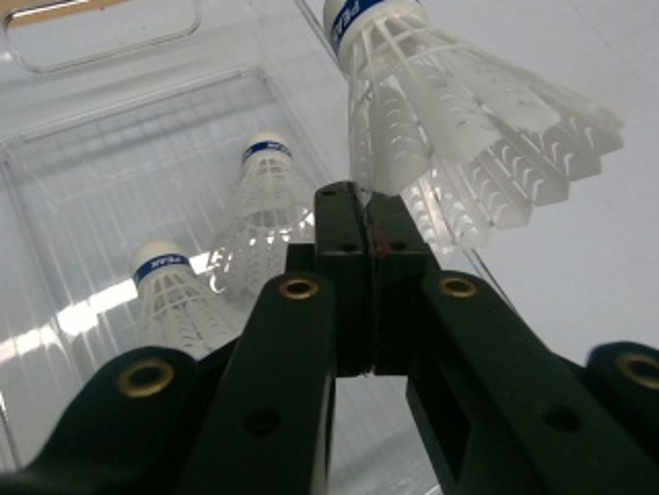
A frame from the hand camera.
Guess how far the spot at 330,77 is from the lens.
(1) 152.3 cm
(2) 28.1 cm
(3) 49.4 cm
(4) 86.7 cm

2

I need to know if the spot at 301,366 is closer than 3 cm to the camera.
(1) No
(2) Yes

1

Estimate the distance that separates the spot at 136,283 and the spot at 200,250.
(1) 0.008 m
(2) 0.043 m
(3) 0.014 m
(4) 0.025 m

2

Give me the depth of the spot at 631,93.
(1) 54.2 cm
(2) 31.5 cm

2

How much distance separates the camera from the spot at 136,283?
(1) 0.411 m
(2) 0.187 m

2

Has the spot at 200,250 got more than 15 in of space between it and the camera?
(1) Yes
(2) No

2

